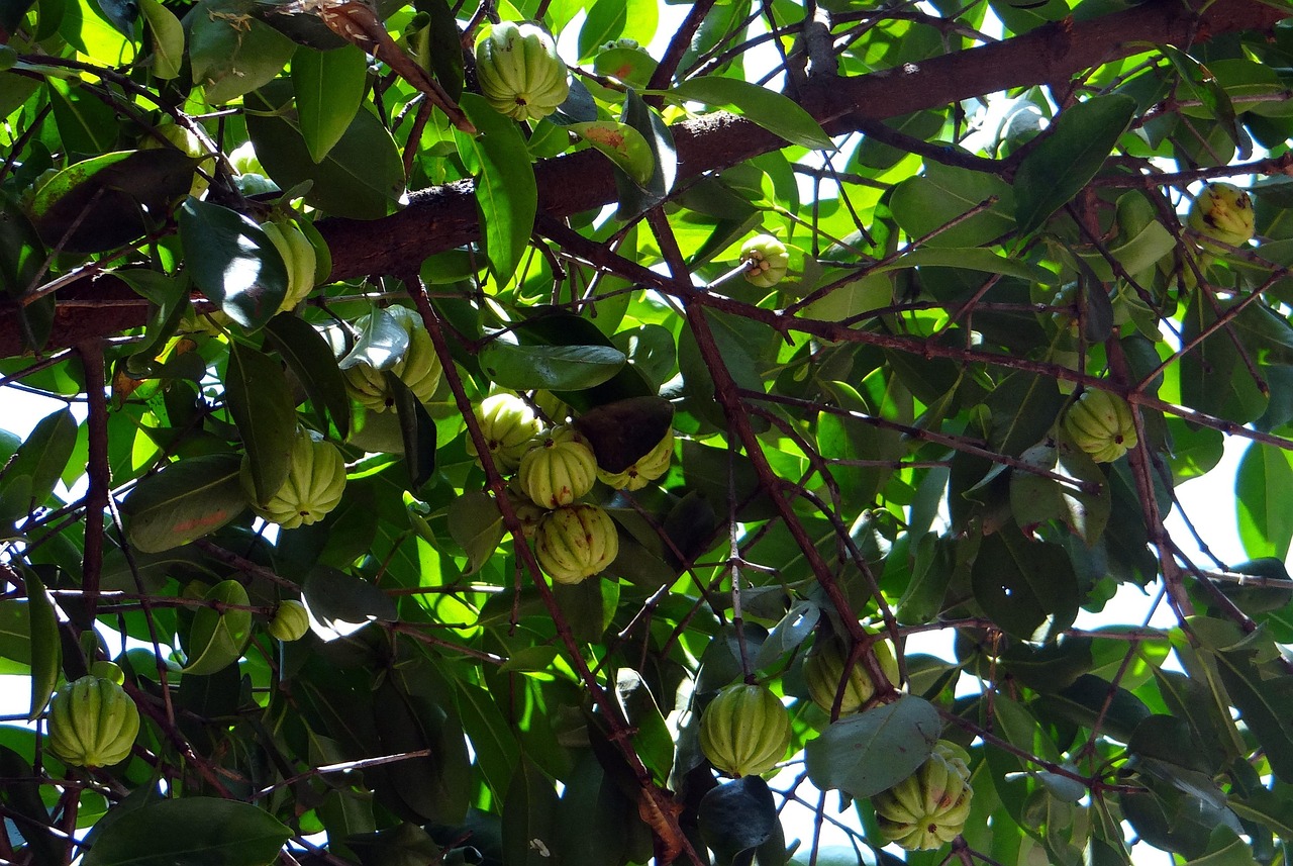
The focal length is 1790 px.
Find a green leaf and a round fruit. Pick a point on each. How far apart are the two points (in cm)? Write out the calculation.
Green leaf: at (501, 185), depth ≈ 85.5 cm
Round fruit: at (927, 801), depth ≈ 87.5 cm
Offset across the image ≈ 36.3 cm
Depth offset = 87.5 - 85.5 = 2.0 cm
Total distance = √(offset across the image² + depth offset²) = √(36.3² + 2.0²) = 36.4 cm
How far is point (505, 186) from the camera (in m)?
0.85
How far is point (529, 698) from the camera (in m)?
1.02
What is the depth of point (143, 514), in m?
0.89
